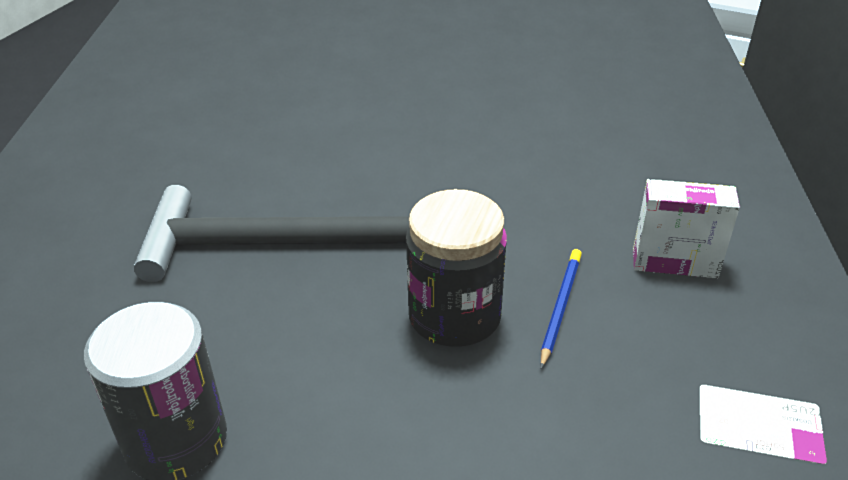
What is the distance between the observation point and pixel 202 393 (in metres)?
0.548

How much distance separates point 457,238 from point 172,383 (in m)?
0.223

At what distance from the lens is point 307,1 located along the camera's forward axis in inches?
46.58

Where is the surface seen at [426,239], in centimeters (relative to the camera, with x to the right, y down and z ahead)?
(0.2, 0.0, 60.8)

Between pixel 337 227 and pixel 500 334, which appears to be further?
pixel 337 227

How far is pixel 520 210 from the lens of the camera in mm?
808

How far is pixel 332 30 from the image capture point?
1112 mm

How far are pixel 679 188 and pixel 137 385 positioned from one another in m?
0.456

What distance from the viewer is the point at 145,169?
868mm

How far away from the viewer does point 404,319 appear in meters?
0.696

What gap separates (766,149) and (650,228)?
0.863 feet

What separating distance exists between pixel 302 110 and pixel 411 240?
1.247 ft

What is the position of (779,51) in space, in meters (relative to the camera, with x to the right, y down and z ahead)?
(0.614, -0.325, 1.423)

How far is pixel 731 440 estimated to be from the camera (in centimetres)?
59.8

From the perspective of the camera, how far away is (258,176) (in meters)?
0.856

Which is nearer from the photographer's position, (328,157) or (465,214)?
(465,214)
